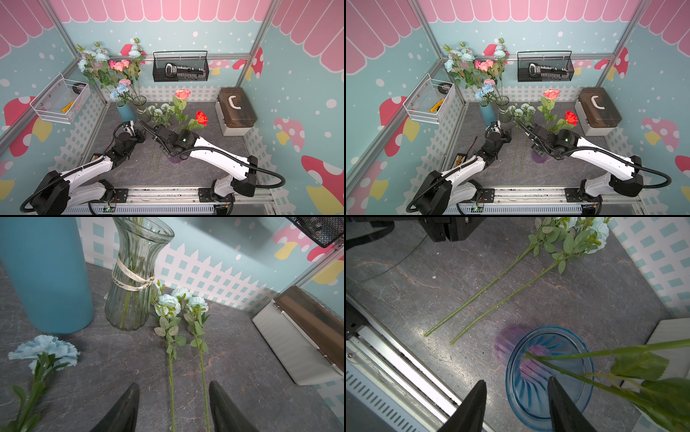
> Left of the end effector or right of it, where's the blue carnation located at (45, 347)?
It's left for the blue carnation located at (45, 347).
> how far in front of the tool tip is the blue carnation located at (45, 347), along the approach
73 mm more.
